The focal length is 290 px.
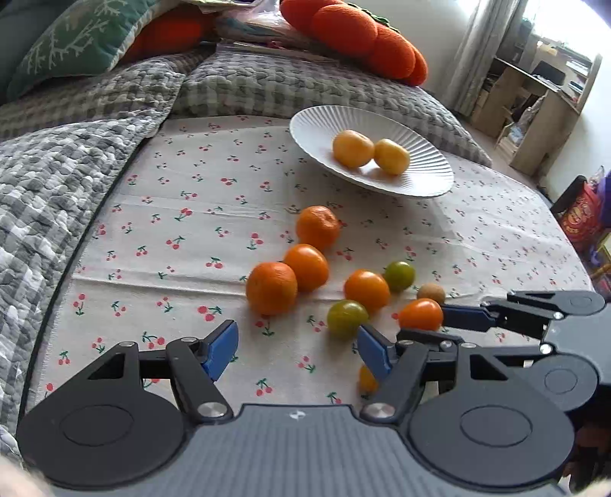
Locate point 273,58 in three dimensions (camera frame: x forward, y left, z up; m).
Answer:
(0.428, 0.041, 0.376)

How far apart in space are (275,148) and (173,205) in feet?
0.522

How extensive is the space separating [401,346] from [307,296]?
12.7 cm

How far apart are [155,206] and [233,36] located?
1.639 ft

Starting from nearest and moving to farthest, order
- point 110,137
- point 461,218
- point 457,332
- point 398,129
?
1. point 457,332
2. point 110,137
3. point 461,218
4. point 398,129

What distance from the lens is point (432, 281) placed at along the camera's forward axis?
0.829 feet

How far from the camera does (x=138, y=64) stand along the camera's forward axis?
1.087 feet

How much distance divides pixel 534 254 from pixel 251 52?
61.4 cm

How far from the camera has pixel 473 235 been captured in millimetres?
317

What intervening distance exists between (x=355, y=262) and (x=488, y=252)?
0.651 ft

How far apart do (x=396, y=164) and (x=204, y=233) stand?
0.234m

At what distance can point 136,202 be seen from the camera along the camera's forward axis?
0.835 feet

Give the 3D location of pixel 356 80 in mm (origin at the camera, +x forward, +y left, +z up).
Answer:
(421, -107, 320)

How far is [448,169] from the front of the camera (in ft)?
1.042

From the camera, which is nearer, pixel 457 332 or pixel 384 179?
pixel 457 332

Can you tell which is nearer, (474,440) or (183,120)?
(474,440)

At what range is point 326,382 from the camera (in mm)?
181

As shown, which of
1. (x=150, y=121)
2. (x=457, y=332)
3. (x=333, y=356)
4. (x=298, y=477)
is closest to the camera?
(x=298, y=477)

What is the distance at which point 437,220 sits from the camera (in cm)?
30.9

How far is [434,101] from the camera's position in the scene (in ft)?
1.547

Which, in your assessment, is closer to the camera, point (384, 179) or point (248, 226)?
point (248, 226)

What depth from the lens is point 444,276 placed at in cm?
25.9

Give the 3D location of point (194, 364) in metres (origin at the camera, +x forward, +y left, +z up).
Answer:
(0.082, 0.032, -0.032)
